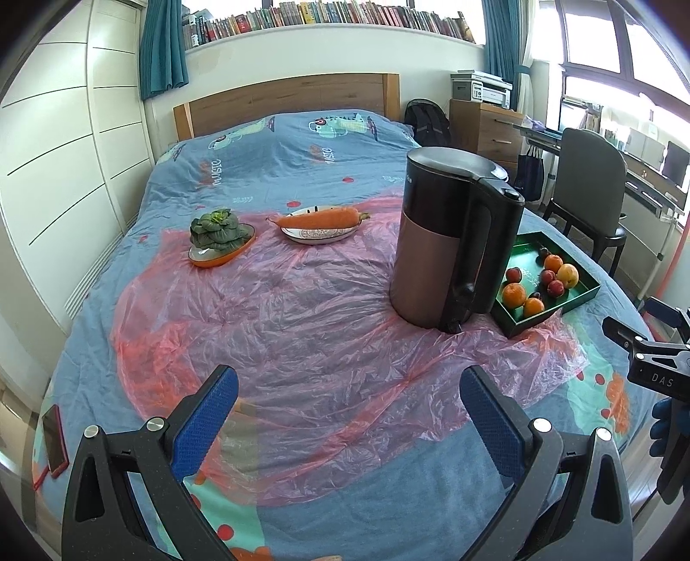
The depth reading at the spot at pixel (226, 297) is 44.0 centimetres.
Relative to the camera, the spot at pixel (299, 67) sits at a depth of 127.8 centimetres.
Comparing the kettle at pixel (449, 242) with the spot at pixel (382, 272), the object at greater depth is the spot at pixel (382, 272).
